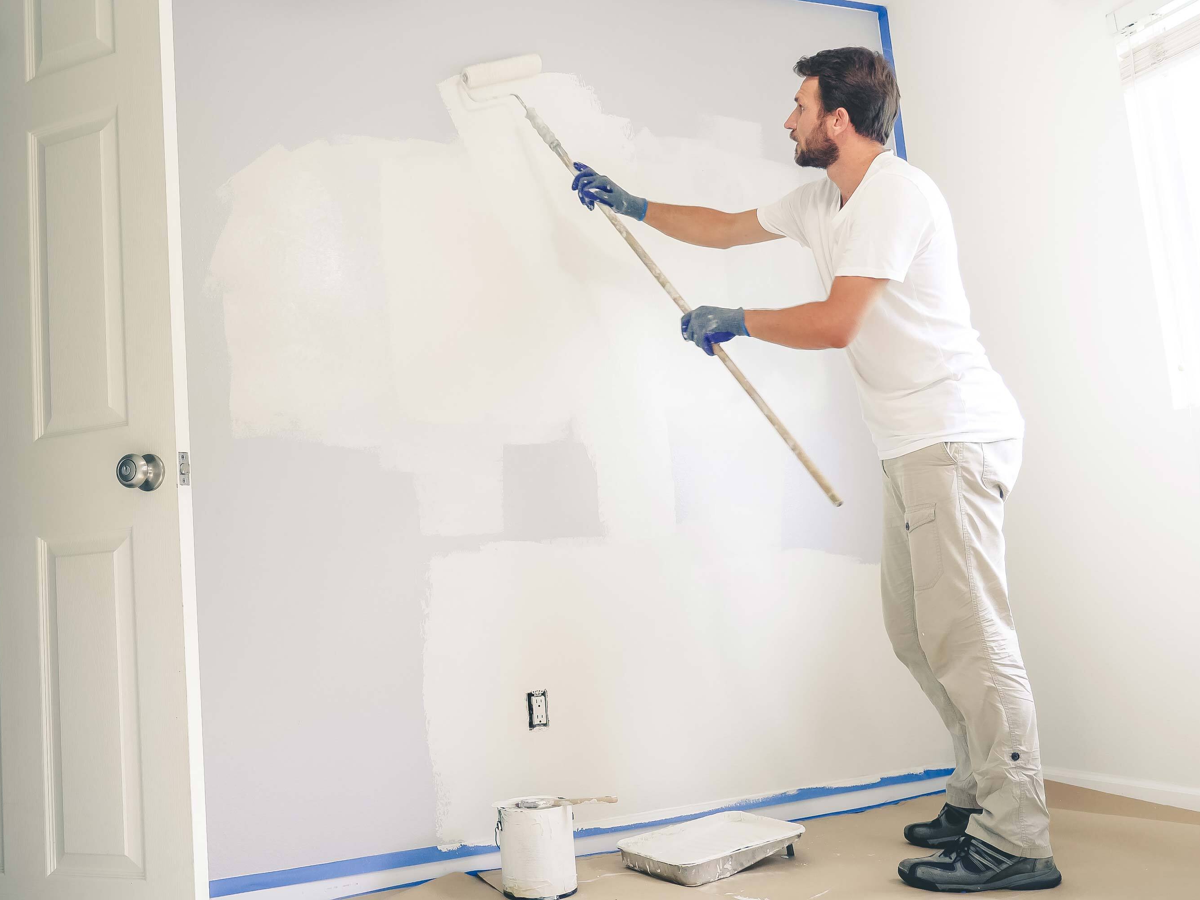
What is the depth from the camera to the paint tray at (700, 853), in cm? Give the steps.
Edge pixels: (634, 869), (799, 824)
True size parallel to the image plane ≈ 36.8 cm
Apparent size = √((799 − 634)² + (869 − 824)²) = 171 px
Focal length ≈ 1000 px
Distance = focal length × true size / apparent size = 1000 × 36.8 / 171 = 215.2 cm
